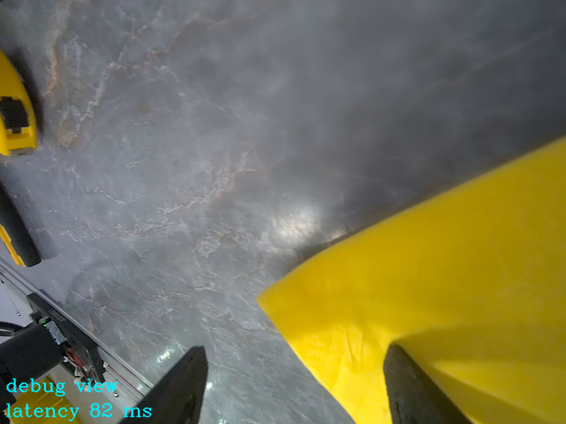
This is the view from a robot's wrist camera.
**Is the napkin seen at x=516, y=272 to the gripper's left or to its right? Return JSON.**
{"result": "right"}

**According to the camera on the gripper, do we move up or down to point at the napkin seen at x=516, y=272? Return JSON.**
{"result": "up"}

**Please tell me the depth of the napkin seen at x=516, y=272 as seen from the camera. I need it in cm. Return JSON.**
{"result_cm": 6.4}

